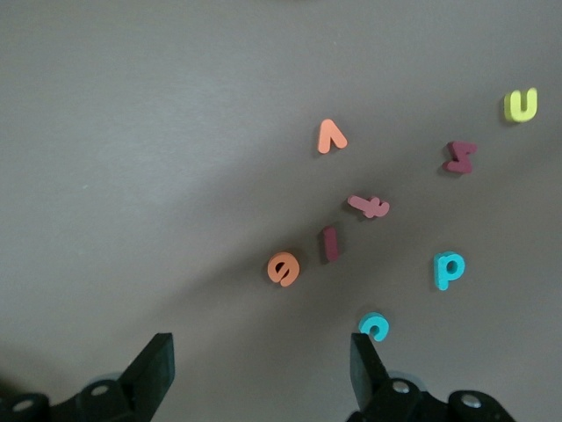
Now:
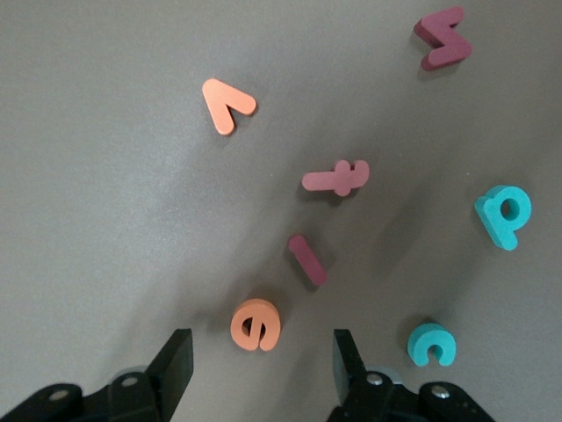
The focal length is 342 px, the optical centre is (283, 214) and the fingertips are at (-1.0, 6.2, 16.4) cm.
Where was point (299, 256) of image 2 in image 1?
[327, 240]
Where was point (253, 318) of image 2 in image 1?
[285, 263]
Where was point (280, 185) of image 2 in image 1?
[334, 195]
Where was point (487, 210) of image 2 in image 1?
[440, 262]
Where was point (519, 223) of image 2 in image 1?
[453, 277]
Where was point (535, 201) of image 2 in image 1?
[467, 269]
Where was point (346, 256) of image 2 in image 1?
[352, 252]
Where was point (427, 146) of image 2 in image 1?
[424, 211]
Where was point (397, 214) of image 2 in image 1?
[391, 242]
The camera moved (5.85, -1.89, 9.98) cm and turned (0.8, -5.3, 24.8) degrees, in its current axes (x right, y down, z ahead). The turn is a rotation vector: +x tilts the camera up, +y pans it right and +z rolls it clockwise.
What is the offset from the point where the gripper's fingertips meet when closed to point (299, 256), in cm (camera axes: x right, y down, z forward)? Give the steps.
Same point in image 1: (327, 240)
Lens distortion: small
With the camera's turn undone = (327, 240) rotated by (-0.8, 5.3, -24.8) degrees = (367, 217)
Shift in x = 367 - 299 = 68 px
Pixels from centre = 367 - 283 = 84 px
Depth = (focal length * move right - pixels from centre * move ahead) / shift = (342 * 5.85 - 84 * 9.98) / 68 = (2000.7 - 838.32) / 68 = 1162.38 / 68 = 17.1 cm
Right of the camera = (x - centre x) * depth / focal length = (299 - 283) * 17.1 / 342 = 0.8 cm
Down from the camera = (y - centre y) * depth / focal length = (256 - 214) * 17.1 / 342 = 2.1 cm
Offset = (right, down, depth) - fingertips = (0.8, 2.1, 17.1) - (-1.0, 6.2, 16.4) = (1.8, -4.1, 0.7) cm
Is that point where the fingertips would close? no
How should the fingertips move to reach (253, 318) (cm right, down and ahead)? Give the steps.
Same point in image 1: (285, 263)
Lens distortion: small
With the camera's turn undone = (285, 263) rotated by (-0.8, 5.3, -24.8) degrees = (337, 256)
Shift in x = 337 - 253 = 84 px
Pixels from centre = 337 - 283 = 54 px
Depth = (focal length * move right - pixels from centre * move ahead) / shift = (342 * 5.85 - 54 * 9.98) / 84 = (2000.7 - 538.92) / 84 = 1461.78 / 84 = 17.4 cm
Right of the camera = (x - centre x) * depth / focal length = (253 - 283) * 17.4 / 342 = -1.5 cm
Down from the camera = (y - centre y) * depth / focal length = (318 - 214) * 17.4 / 342 = 5.3 cm
Offset = (right, down, depth) - fingertips = (-1.5, 5.3, 17.4) - (-1.0, 6.2, 16.4) = (-0.5, -0.9, 1.0) cm
Is that point where the fingertips would close? maybe
